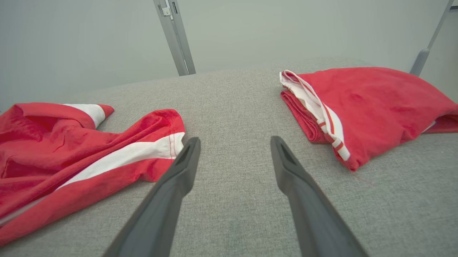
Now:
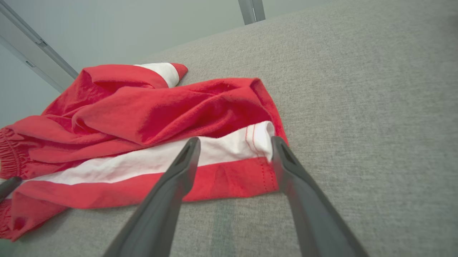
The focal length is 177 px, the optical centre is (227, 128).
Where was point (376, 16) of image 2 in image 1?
[242, 84]
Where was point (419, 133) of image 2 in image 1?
[235, 150]
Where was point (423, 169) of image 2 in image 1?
[231, 167]
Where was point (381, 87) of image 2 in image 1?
[226, 126]
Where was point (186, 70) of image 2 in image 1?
[112, 110]
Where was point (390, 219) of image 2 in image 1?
[210, 193]
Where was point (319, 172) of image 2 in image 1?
hidden
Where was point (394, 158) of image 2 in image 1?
[220, 163]
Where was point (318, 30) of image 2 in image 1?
[209, 90]
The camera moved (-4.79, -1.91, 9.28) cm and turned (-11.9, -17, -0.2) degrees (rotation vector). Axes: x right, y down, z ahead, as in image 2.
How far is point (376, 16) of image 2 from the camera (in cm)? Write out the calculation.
Same point in image 1: (242, 84)
Lens distortion: too large to triangulate
Estimated depth ≈ 18.5 cm
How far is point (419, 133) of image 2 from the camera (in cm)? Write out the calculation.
Same point in image 1: (235, 150)
Lens distortion: too large to triangulate
Estimated depth ≈ 10.1 cm
